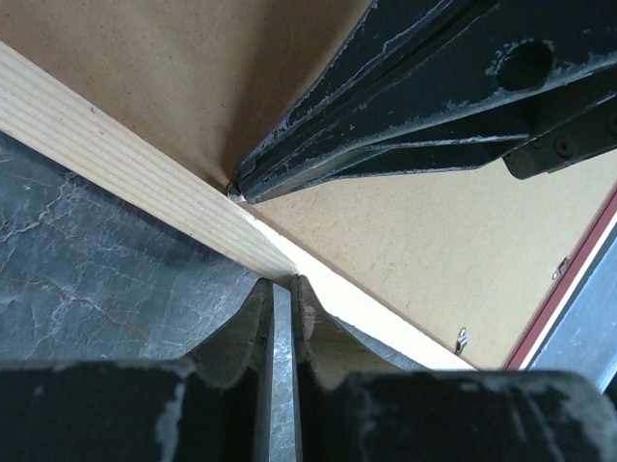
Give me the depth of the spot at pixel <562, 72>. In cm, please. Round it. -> 7cm.
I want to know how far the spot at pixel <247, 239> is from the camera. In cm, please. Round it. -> 13cm.
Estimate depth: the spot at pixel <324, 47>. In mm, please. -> 136mm.
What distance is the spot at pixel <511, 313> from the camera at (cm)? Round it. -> 32cm.
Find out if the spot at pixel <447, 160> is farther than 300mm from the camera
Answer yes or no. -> No.
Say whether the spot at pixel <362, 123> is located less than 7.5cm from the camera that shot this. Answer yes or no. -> No.
